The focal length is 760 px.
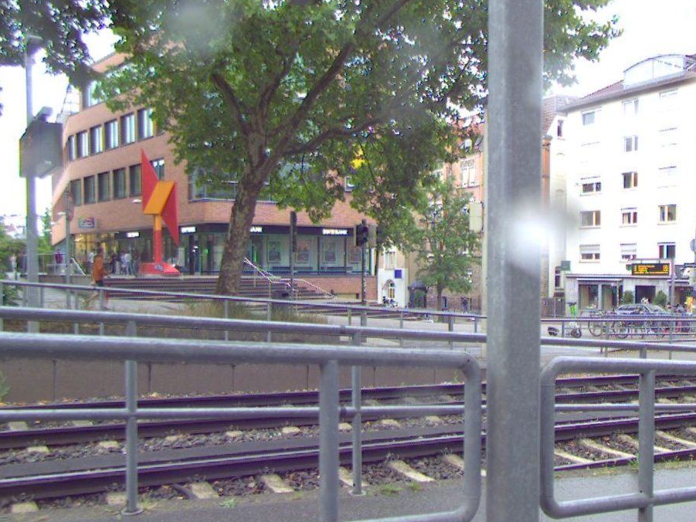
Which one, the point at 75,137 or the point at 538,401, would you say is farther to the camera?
the point at 75,137

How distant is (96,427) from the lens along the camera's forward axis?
25.5 feet

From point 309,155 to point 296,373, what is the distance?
48.8 ft

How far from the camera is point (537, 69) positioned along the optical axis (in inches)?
83.2

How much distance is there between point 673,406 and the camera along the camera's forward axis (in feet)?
35.1

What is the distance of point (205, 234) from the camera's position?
4523cm

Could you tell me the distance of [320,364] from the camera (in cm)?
1191

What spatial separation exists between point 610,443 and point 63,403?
6371mm

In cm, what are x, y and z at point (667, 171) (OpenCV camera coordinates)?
(2438, -651, 5655)

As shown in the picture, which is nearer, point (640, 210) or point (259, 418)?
point (259, 418)

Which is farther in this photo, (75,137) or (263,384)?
(75,137)

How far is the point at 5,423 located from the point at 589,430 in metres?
6.62

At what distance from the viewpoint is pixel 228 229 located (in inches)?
756

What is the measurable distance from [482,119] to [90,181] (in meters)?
56.2

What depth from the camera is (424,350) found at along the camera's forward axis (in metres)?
2.06

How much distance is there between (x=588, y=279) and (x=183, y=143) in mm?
50727

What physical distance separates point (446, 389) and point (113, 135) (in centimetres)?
4439

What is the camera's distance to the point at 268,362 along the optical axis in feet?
37.6

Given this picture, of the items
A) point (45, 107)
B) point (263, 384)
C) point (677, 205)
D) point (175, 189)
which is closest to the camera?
point (45, 107)

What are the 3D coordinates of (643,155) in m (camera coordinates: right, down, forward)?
(23.19, -7.98, 58.60)

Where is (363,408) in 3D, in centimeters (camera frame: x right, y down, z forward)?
(19, 175, 926)

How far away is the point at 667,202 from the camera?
196ft

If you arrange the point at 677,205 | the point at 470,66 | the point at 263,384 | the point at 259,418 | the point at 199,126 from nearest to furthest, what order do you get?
the point at 470,66
the point at 259,418
the point at 263,384
the point at 199,126
the point at 677,205
